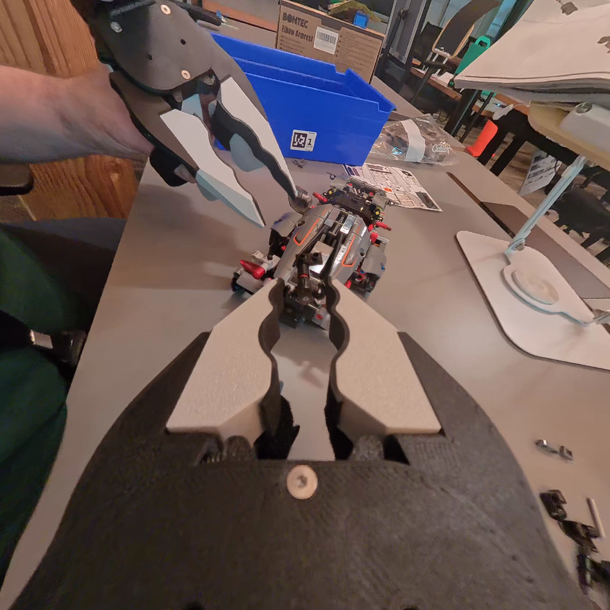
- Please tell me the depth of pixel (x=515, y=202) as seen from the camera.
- Roughly 22.4 inches from the viewpoint.
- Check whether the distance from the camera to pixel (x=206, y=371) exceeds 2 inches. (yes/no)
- yes
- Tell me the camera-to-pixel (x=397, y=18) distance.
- Somewhere near 48.2 inches.
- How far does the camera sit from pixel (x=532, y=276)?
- Looks like 14.4 inches.
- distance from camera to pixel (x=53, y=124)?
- I'd estimate 8.8 inches.
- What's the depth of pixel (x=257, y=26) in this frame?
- About 50.7 inches from the camera.
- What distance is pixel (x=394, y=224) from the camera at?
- The camera is 15.4 inches from pixel (x=394, y=224).
